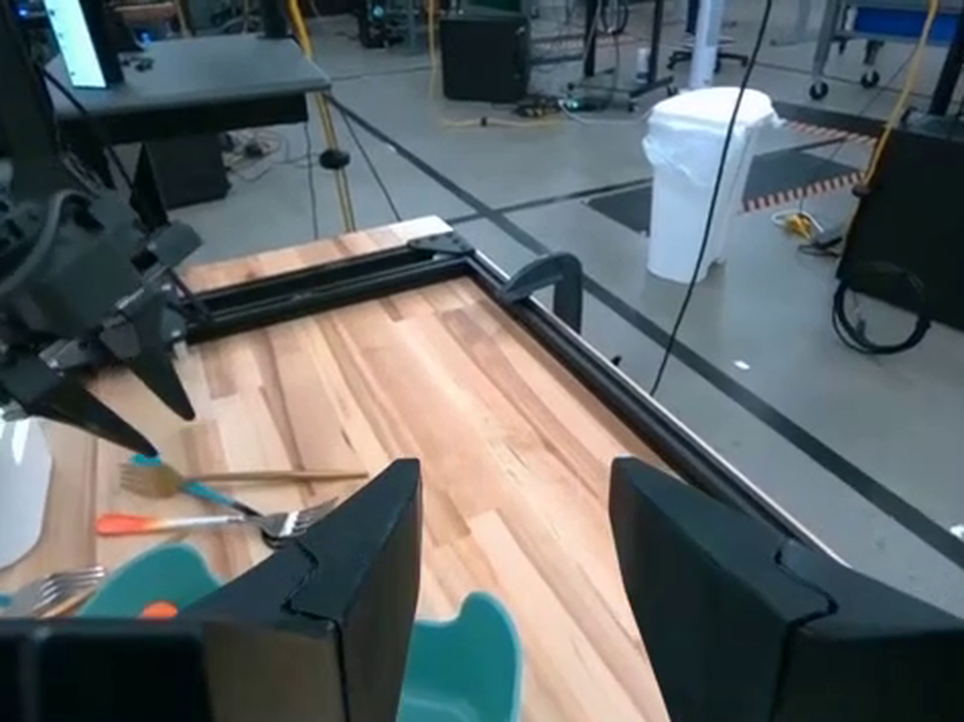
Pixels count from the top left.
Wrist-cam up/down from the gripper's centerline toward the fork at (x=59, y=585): down
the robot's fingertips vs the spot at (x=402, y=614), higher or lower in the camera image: higher
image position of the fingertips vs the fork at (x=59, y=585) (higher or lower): higher
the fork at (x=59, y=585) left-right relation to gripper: left
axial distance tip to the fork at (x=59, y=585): 0.24 meters
